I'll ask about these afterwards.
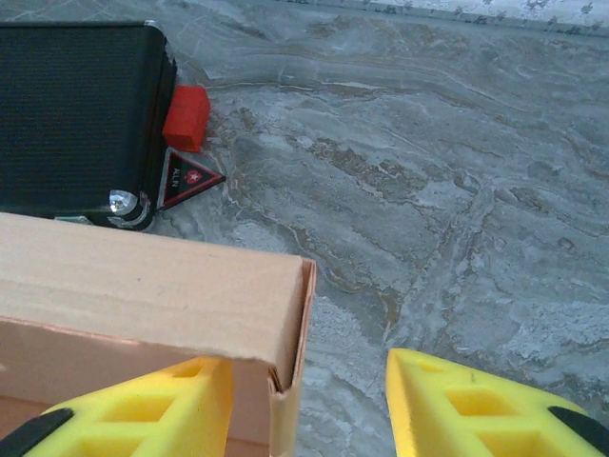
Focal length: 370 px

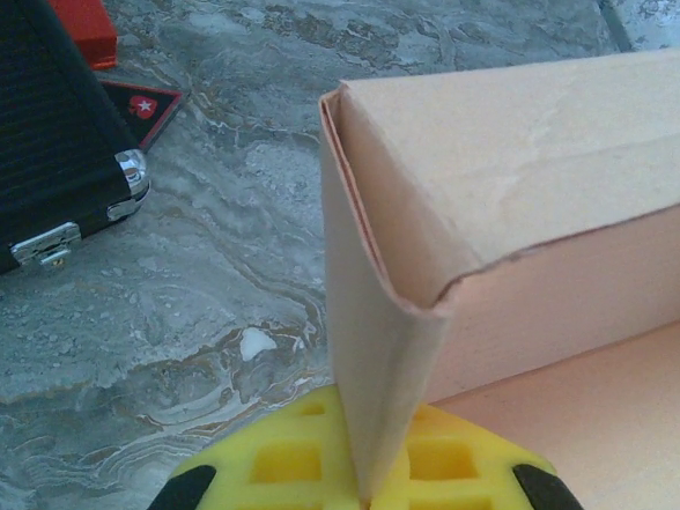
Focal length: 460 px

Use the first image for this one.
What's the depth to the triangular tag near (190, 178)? About 36.0 cm from the camera.
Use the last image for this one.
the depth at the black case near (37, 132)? Estimated at 18.9 cm.
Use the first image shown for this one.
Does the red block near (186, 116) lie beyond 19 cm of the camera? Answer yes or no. yes
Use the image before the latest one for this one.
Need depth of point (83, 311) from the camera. About 8.5 cm.
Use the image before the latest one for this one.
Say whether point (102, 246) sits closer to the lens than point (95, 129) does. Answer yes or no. yes
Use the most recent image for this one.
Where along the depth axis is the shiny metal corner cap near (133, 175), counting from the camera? The depth is 20.5 cm.
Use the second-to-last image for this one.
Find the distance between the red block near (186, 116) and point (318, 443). Roughly 31.1 cm in a straight line.
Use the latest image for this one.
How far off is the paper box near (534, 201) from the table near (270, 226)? Close to 25.1 cm.
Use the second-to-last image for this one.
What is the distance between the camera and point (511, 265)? Roughly 33.6 cm from the viewpoint.
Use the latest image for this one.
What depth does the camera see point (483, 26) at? Looks like 45.0 cm.
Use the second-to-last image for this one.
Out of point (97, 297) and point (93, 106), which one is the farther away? Point (93, 106) is farther.
